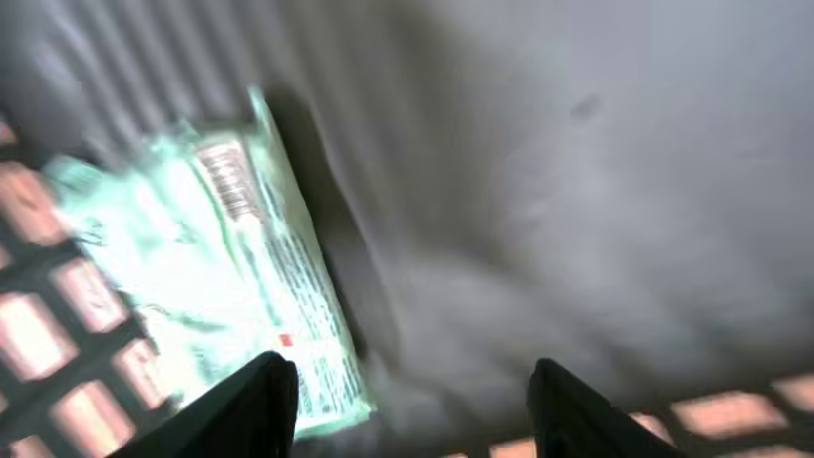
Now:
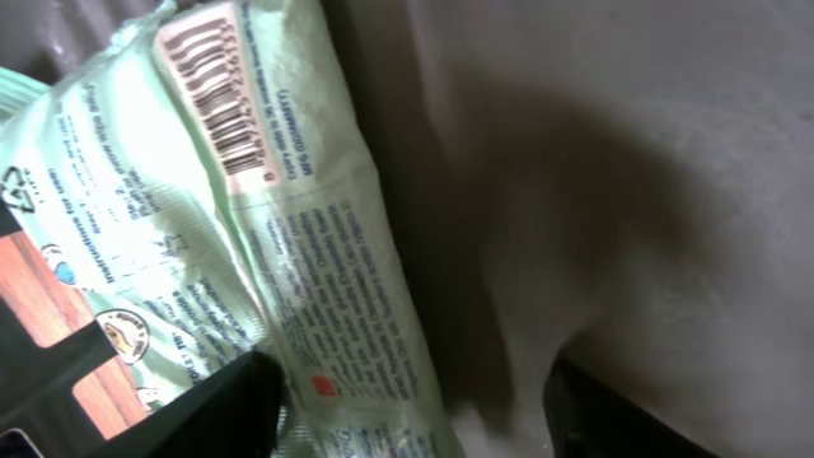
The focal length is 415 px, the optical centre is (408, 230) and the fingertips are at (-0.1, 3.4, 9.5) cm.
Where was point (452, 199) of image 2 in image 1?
[351, 227]
